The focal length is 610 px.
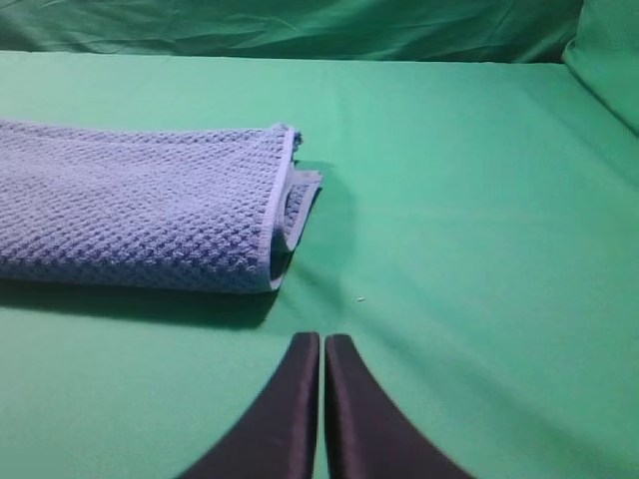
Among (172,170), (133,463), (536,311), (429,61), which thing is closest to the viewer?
(133,463)

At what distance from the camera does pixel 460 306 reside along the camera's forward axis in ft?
1.16

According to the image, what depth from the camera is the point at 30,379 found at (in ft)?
1.03

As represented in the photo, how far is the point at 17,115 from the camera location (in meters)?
0.58

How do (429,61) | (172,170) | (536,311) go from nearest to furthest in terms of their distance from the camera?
(536,311)
(172,170)
(429,61)

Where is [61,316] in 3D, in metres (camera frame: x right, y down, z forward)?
(-0.141, 0.034, 0.350)

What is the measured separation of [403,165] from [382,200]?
0.06 m

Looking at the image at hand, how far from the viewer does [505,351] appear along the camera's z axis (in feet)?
1.06

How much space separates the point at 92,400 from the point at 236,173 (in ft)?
0.60

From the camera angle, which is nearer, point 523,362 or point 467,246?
point 523,362

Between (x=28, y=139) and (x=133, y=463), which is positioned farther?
(x=28, y=139)

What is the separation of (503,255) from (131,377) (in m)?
0.24

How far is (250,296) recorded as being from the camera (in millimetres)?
360

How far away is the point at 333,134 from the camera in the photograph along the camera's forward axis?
1.793 ft

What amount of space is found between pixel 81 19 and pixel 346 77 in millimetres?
380

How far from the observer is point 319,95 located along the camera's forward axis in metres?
0.62

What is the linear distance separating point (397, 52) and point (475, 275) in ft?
1.51

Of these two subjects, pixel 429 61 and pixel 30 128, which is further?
pixel 429 61

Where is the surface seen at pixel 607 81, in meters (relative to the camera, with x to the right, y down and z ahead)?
(0.300, -0.176, 0.614)

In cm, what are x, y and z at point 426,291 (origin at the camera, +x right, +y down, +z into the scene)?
(7.1, 2.1, 36.5)

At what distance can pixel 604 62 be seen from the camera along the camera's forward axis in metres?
0.62

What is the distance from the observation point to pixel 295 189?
1.448 feet

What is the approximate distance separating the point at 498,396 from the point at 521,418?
0.049 ft
